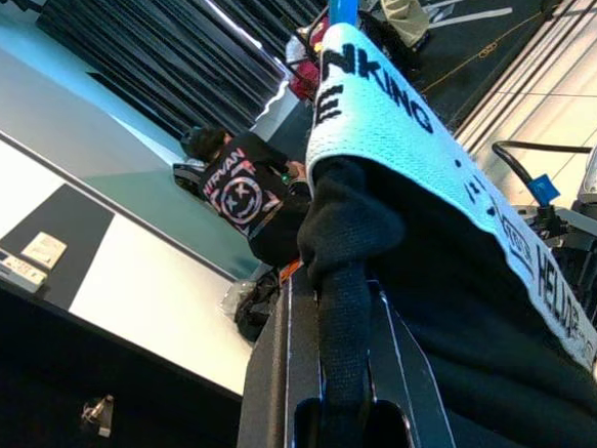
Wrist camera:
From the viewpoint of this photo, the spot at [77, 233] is 1.288 m away.
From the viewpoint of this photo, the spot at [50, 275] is 1.032 m away.
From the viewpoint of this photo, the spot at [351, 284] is 0.075 m away.
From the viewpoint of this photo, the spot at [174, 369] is 1.061 m away.
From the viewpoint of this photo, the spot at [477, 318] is 0.117 m away.
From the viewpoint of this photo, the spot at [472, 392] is 0.106 m away.
